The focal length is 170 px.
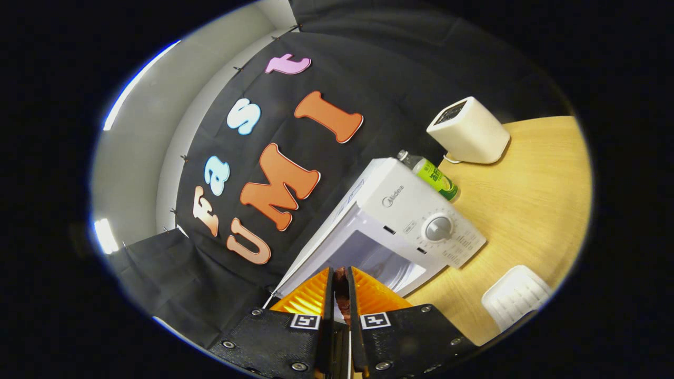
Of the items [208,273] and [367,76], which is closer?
[367,76]

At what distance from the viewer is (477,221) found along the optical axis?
0.852ft

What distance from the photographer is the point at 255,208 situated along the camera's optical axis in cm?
76.1

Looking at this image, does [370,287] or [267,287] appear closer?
[370,287]

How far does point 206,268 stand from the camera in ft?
2.856

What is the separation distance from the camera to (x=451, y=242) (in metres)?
0.187

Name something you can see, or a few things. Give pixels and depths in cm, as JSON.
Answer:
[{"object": "microwave", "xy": [400, 226], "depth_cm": 19.0}, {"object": "food", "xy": [341, 292], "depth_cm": 10.6}]

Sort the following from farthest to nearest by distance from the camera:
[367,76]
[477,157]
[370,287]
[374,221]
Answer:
[367,76]
[477,157]
[374,221]
[370,287]

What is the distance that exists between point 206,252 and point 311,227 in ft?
3.287

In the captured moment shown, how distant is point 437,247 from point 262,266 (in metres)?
1.035

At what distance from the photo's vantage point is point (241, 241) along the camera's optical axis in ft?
2.798

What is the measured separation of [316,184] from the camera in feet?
2.298

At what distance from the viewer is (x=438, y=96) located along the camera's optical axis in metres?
0.534

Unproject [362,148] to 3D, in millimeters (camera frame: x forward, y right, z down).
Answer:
(654, 96, -204)

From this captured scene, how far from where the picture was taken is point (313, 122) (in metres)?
0.652

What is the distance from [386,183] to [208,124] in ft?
3.649

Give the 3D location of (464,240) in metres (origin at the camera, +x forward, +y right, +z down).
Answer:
(0.184, 0.181, 0.076)

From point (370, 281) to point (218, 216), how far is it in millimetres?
1064
